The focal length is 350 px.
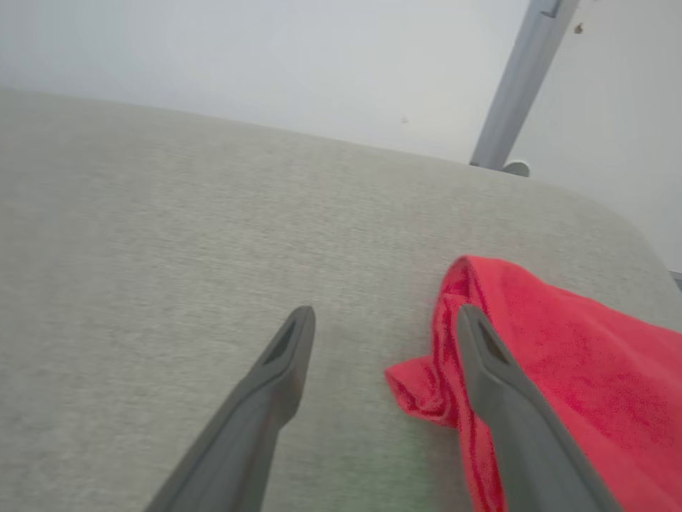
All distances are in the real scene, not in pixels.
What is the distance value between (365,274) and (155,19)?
421 mm

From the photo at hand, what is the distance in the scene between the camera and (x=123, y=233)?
8.94 inches

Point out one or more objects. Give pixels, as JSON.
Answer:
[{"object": "garment", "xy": [605, 370]}, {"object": "metal post", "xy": [516, 85]}]

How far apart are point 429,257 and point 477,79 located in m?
0.325

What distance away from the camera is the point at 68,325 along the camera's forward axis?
184 millimetres

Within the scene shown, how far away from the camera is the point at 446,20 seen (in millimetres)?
393

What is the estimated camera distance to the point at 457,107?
18.38 inches

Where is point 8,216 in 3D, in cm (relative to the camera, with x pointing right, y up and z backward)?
(-20.5, 2.4, -22.8)

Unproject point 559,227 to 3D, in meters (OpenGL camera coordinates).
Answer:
(0.191, 0.025, -0.286)

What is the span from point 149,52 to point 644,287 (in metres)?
0.585

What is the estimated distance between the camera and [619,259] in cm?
26.7

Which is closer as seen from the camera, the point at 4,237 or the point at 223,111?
the point at 4,237

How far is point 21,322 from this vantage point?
182 millimetres

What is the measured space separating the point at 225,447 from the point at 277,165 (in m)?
0.262

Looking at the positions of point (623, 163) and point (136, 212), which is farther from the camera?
point (623, 163)

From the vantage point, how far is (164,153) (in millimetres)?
294

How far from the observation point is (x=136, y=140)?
0.304 metres
